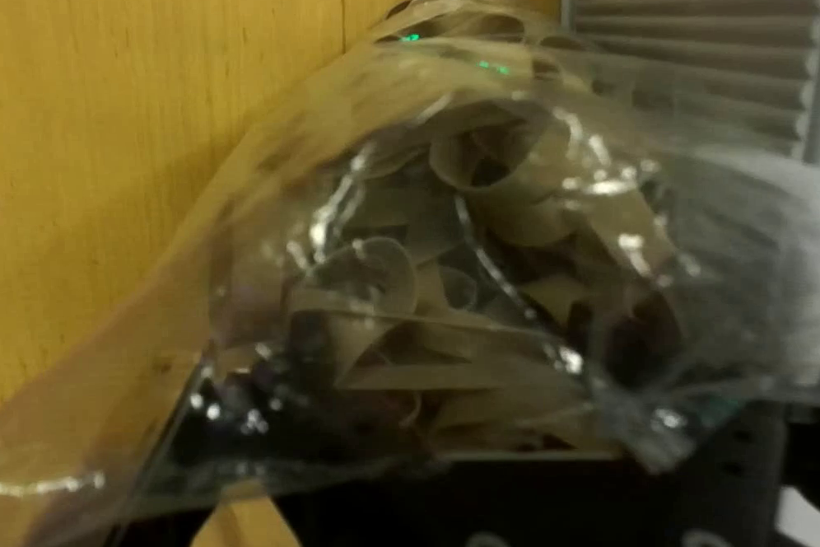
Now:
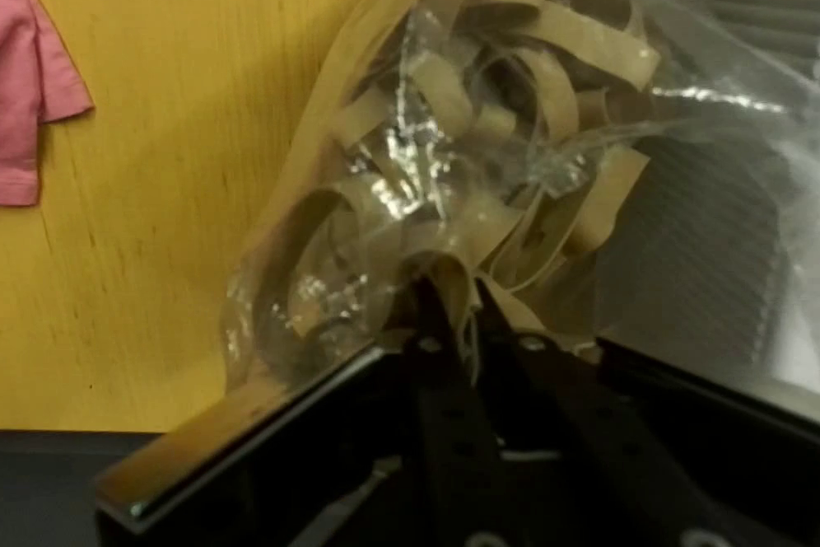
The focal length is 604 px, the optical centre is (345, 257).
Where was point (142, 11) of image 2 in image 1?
[51, 99]
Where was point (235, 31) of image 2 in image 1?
[157, 124]
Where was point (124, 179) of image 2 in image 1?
[29, 279]
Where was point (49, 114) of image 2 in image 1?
out of view
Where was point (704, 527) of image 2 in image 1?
on the gripper
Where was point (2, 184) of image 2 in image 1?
out of view
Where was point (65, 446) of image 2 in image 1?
out of view
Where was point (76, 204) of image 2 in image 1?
out of view
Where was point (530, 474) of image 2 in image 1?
on the gripper
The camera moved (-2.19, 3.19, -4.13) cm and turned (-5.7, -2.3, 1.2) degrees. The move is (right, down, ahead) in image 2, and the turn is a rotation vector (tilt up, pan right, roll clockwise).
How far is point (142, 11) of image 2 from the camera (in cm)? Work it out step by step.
Match in image 1: (51, 99)
Lens distortion: small
With the camera's turn undone = (51, 99) rotated by (5.7, 2.3, -1.2) degrees = (68, 43)
Parallax in x = 68 - 142 = -74 px
Pixels from centre = 68 - 345 = -277 px
Depth = (focal length · move right - pixels from centre · move ahead) / parallax = (604 · (-2.19) - (-277) · (-4.13)) / (-74) = (-1322.76 - 1144.01) / (-74) = -2466.77 / (-74) = 33.3 cm
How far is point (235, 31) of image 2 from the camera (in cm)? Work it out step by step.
Match in image 1: (157, 124)
Lens distortion: small
With the camera's turn undone = (157, 124) rotated by (5.7, 2.3, -1.2) degrees = (175, 65)
Parallax in x = 175 - 235 = -60 px
Pixels from centre = 175 - 345 = -170 px
Depth = (focal length · move right - pixels from centre · move ahead) / parallax = (604 · (-2.19) - (-170) · (-4.13)) / (-60) = (-1322.76 - 702.1) / (-60) = -2024.86 / (-60) = 33.7 cm
